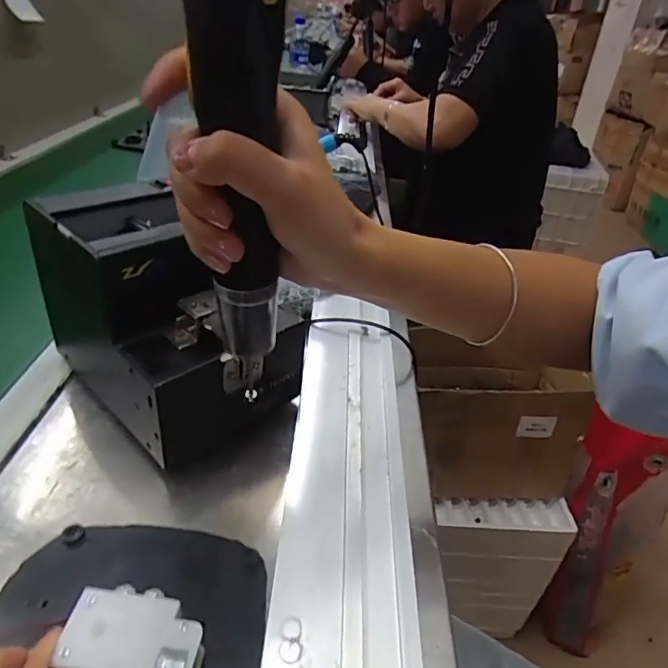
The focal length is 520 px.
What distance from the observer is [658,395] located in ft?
0.930

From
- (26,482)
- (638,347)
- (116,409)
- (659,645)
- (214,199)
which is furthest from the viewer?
(659,645)

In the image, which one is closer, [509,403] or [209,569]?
[209,569]

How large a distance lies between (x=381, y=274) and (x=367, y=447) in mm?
138

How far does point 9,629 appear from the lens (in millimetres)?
268

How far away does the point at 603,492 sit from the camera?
905 millimetres

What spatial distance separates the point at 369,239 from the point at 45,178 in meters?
0.682

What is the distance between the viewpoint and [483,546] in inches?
34.59

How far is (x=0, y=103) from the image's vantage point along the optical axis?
95.1cm

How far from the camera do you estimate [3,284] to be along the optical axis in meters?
0.767

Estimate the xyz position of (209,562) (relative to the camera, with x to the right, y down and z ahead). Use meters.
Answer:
(-0.072, 0.132, 0.303)

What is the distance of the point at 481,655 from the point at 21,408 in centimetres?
42.8

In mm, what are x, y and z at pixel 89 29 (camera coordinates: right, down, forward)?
(-520, -647, 1099)

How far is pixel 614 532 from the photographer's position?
931 millimetres

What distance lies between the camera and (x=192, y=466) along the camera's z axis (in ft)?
1.221

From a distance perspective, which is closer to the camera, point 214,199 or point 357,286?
point 214,199

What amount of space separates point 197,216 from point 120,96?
121.4cm

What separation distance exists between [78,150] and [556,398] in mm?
793

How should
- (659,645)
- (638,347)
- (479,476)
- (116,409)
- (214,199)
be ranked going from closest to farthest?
(214,199)
(638,347)
(116,409)
(479,476)
(659,645)

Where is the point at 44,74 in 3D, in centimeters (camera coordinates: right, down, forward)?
(-52.9, -47.5, 94.7)

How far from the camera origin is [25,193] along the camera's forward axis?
29.33 inches

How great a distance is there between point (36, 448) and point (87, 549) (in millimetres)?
105
